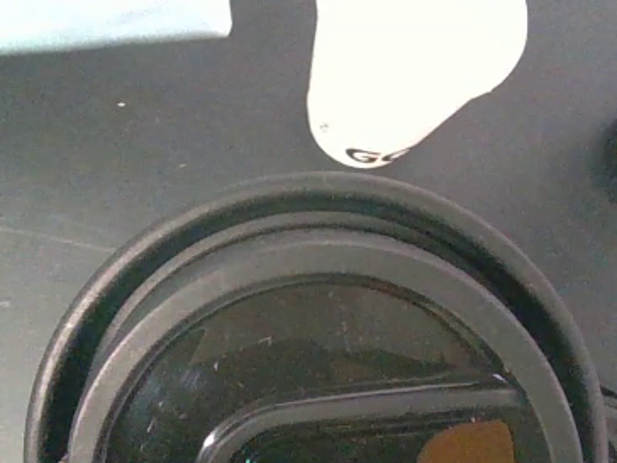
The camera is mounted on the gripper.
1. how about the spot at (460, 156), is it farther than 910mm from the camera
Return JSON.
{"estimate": false}
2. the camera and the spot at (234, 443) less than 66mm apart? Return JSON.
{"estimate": false}
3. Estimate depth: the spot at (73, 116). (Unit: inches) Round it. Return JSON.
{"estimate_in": 14}
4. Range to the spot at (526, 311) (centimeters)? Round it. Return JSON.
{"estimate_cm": 10}
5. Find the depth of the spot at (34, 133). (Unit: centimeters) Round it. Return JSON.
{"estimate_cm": 35}
